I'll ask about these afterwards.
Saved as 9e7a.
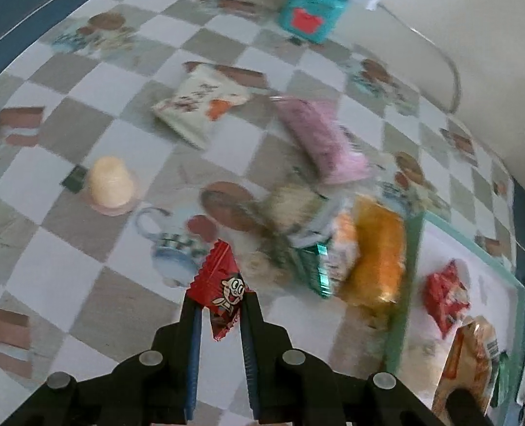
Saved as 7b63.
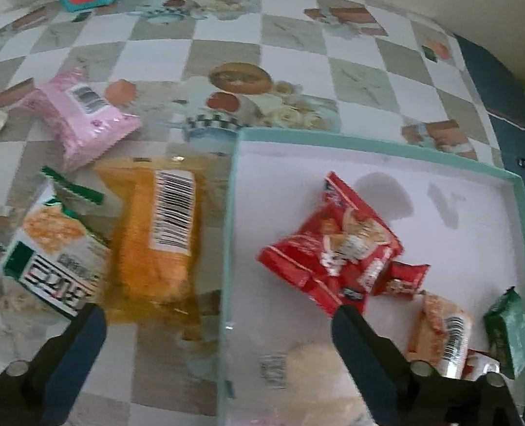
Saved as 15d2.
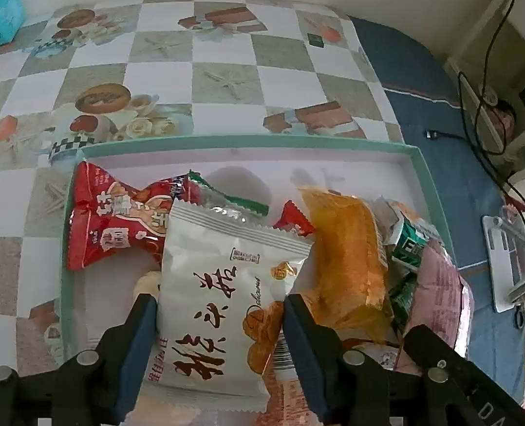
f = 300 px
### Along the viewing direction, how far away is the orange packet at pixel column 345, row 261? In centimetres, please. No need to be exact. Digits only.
17

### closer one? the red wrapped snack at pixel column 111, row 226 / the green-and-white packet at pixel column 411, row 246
red wrapped snack

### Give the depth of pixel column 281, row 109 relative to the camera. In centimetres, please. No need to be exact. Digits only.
27

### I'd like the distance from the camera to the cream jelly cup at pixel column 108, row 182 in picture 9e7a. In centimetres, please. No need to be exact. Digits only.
19

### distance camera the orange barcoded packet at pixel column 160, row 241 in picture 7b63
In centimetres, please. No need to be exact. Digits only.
14

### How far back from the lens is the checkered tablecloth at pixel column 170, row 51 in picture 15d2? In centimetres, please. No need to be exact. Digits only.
27

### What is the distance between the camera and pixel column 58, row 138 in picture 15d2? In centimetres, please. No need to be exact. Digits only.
21

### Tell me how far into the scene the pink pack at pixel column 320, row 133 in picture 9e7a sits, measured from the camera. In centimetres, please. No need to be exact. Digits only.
27

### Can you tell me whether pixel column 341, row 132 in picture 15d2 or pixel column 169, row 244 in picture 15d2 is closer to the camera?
pixel column 169, row 244 in picture 15d2

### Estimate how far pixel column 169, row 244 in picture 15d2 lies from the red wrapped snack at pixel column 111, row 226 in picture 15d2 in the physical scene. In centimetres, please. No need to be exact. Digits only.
6

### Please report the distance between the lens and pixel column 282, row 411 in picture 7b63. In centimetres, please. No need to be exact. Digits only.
12

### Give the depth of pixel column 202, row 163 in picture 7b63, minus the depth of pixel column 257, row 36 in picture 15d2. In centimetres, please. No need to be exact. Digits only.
-10

